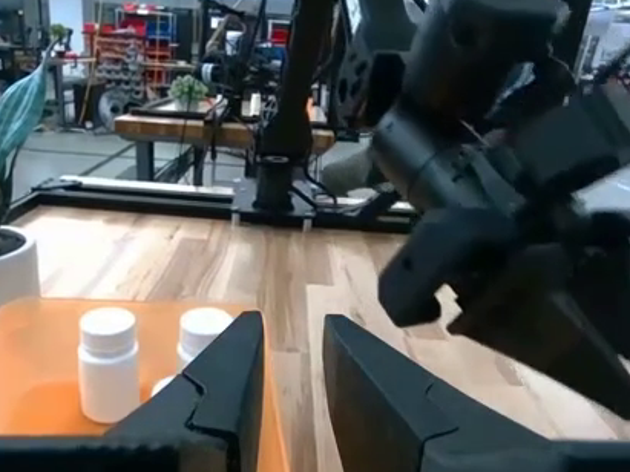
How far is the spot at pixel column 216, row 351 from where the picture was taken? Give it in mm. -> Its depth is about 86 millimeters.
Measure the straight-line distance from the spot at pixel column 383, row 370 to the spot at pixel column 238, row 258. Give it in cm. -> It's about 55 centimeters.
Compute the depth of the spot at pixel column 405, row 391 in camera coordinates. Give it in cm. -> 7 centimeters or so.
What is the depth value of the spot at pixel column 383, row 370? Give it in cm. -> 8 centimeters or so.
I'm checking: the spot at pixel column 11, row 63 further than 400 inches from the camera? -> No.
